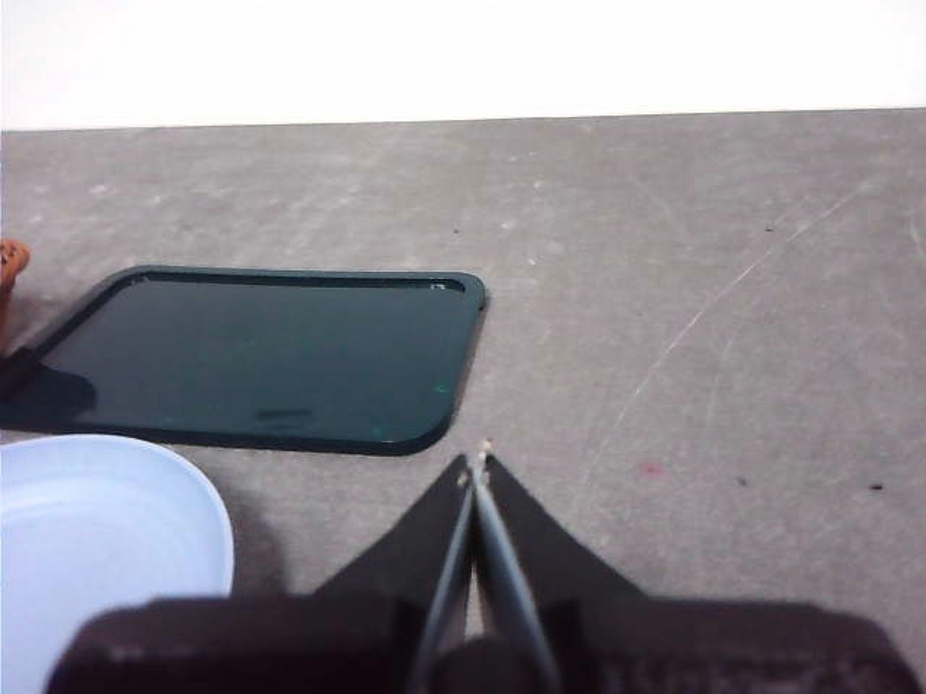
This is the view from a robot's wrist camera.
[request] Give the straight-line distance between the dark tray at pixel (261, 356) and the tool tip.
[reply] approx. 274 millimetres
